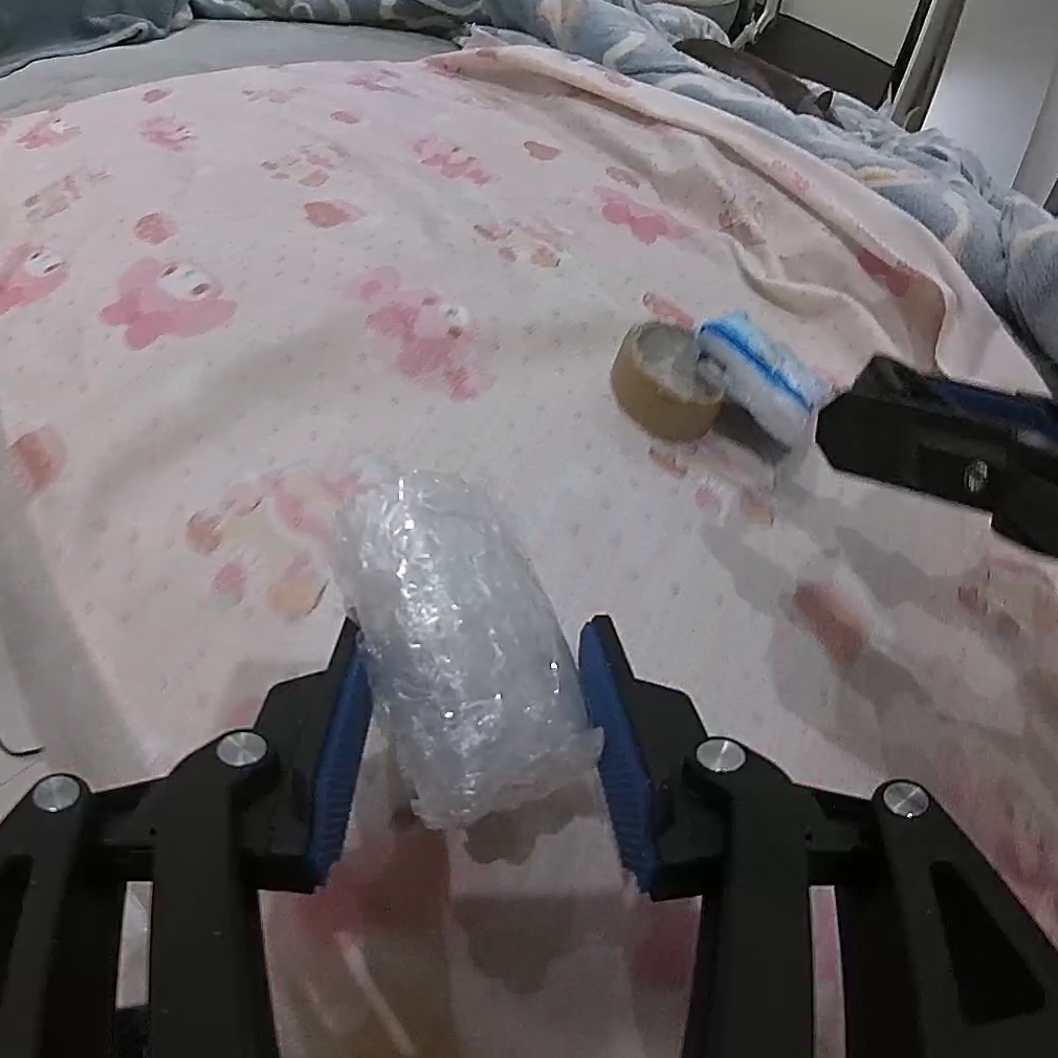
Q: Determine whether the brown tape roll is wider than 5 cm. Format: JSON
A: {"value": false}
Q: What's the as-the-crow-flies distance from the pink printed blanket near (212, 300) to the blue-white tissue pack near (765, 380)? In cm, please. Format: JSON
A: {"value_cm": 20.9}
